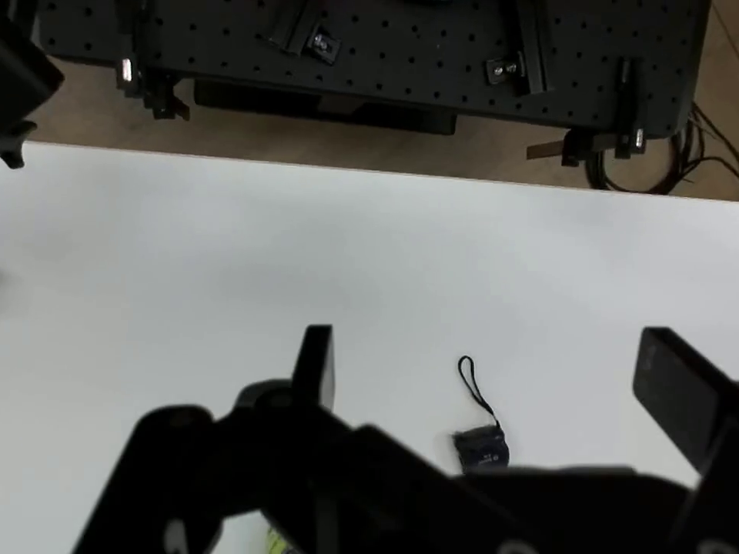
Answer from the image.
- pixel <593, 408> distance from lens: 0.745 m
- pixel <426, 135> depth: 1.387 m
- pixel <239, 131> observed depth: 1.324 m
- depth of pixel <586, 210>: 0.690 m
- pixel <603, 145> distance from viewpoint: 0.647 m
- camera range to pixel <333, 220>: 0.645 m
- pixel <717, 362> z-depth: 0.759 m
